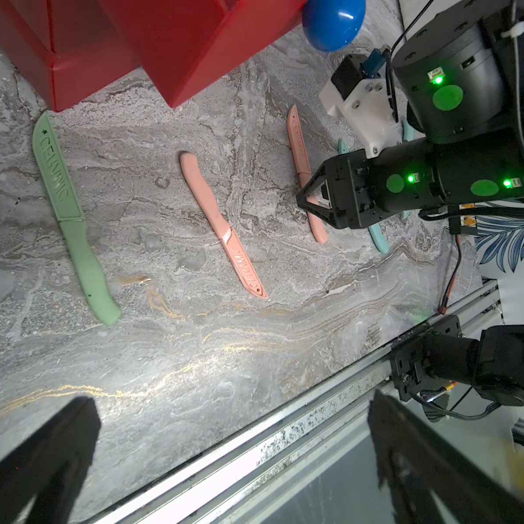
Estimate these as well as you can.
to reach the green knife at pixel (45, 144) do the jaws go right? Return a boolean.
false
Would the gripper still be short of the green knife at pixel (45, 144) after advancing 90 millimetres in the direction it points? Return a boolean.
true
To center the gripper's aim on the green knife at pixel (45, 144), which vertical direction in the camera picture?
up
